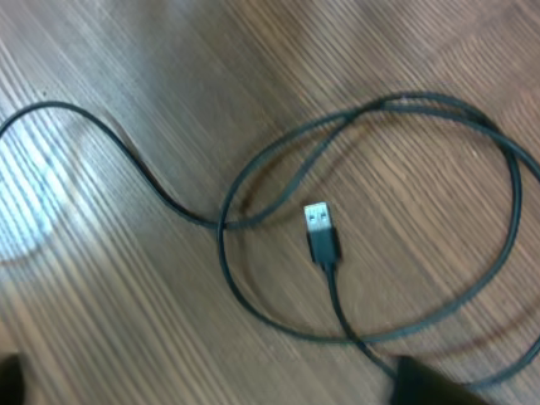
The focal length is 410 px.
Measured along the approach axis, the fingertips are short of the USB plug near (324, 240) by 4.5 inches.
Compared with the jaws, the USB plug near (324, 240) is off to the right.
